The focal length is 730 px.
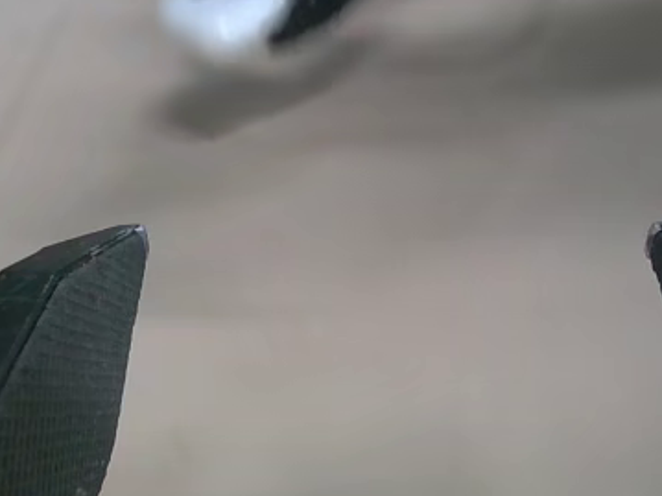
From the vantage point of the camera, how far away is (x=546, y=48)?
0.331 metres

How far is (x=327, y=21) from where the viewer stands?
30.4cm

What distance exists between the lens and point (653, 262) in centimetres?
10.1

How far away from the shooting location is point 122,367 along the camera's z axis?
9.4cm

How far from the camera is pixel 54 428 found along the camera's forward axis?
7.1 cm

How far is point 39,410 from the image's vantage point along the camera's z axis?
68 millimetres

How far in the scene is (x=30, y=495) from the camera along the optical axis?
0.217 ft

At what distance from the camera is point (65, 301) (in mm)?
75

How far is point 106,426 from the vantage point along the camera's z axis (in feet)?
0.284
